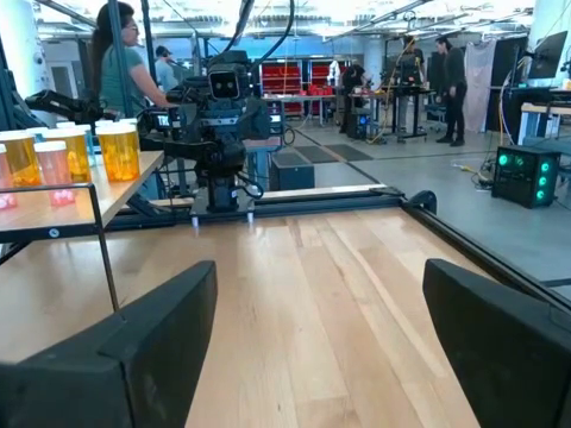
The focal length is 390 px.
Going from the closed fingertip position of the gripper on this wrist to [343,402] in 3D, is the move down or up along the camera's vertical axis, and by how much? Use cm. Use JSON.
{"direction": "down", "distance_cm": 13.4}

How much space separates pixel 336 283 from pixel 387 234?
0.194 m

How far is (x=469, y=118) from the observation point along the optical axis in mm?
5024

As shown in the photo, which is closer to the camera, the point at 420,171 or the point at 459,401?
the point at 459,401

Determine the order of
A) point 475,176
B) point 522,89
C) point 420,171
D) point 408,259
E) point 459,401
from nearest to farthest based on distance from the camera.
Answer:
point 459,401 < point 408,259 < point 522,89 < point 475,176 < point 420,171

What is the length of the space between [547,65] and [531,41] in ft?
1.588

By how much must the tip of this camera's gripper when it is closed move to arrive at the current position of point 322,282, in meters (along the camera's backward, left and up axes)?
(-0.403, -0.038, -0.073)

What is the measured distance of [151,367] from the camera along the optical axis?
0.066 m

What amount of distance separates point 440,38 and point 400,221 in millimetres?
4775

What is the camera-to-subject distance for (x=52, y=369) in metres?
0.043

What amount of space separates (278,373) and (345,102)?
5260 millimetres

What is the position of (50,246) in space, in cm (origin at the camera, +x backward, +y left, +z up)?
(-68.3, 41.4, -5.8)

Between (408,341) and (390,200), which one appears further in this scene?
(390,200)

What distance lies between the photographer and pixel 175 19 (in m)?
4.483

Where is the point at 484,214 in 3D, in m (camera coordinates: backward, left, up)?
(-3.152, -1.651, -0.005)

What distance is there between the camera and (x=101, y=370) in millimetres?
52

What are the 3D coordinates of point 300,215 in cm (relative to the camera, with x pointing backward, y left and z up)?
(-77.8, -3.1, -0.3)

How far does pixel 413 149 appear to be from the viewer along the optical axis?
537.2 cm

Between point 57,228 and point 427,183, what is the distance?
4.142 metres

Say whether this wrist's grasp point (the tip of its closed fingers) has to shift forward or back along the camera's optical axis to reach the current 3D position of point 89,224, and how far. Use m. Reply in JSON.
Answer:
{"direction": "forward", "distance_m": 0.225}

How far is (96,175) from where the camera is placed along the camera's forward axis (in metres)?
0.508

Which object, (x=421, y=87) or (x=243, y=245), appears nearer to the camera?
(x=243, y=245)

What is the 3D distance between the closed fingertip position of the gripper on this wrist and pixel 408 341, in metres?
0.315

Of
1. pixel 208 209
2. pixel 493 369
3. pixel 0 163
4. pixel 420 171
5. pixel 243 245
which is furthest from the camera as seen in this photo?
pixel 420 171

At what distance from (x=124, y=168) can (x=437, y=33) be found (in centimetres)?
527.1

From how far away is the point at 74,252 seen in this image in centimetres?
65.3

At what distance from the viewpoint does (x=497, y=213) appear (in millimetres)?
3170
